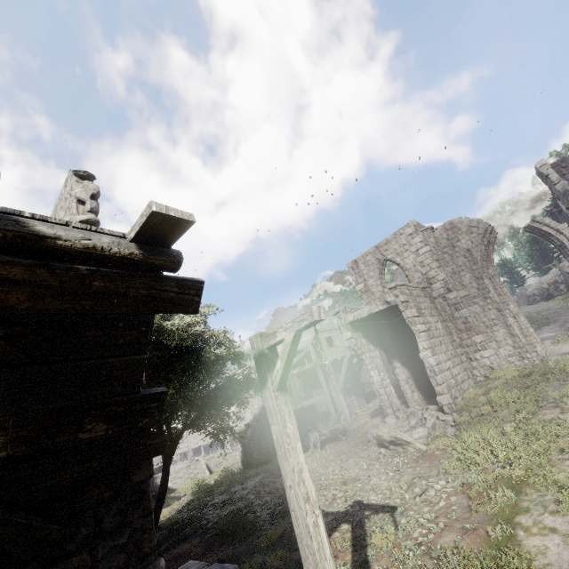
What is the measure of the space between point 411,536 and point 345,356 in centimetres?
1963

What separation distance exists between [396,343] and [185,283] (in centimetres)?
1811

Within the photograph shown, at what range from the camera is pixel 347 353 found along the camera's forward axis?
2556 cm

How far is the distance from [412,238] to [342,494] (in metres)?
15.8

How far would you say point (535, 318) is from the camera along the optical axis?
27.5 metres

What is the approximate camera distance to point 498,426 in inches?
382

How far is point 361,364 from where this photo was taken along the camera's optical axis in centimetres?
2927

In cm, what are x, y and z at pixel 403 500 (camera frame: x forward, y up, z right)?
(775, -589, 323)

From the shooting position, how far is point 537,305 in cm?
4172

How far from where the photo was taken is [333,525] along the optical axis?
25.7 feet

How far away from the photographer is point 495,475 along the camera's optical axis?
7234 millimetres

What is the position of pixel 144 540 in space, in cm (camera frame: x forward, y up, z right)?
(355, -319, -175)

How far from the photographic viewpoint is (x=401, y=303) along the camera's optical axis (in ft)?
49.2

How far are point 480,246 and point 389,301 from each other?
695 centimetres

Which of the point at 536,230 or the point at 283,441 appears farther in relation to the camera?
the point at 536,230

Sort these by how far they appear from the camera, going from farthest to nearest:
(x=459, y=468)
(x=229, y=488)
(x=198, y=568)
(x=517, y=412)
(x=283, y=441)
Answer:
(x=229, y=488) > (x=517, y=412) > (x=459, y=468) > (x=198, y=568) > (x=283, y=441)

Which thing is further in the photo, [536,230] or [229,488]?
[229,488]

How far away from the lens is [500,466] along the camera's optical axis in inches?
297

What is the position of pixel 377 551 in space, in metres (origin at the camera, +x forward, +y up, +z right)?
(6.14, -5.76, 2.00)

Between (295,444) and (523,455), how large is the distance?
711 centimetres

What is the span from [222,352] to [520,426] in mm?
11343

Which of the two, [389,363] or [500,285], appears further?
[389,363]

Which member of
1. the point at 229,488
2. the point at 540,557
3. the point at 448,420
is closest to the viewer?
the point at 540,557
